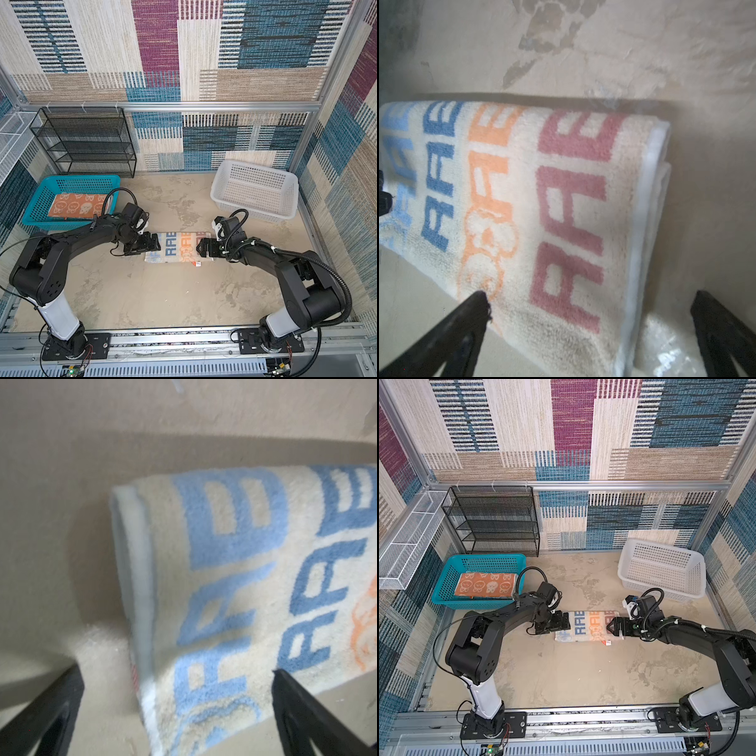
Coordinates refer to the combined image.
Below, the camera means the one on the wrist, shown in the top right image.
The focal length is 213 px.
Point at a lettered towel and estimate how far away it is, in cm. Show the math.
Location: (537, 212)
Edges: (506, 342), (525, 107)
Span in the image = √((525 − 506)² + (342 − 107)²) = 236 px
Real span ≈ 13.6 cm
Distance from the camera = focal length × real span ÷ span in the image = 213 × 13.6 ÷ 236 = 12.3 cm
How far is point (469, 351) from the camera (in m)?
0.082
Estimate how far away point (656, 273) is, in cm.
10.8
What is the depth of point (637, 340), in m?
0.110
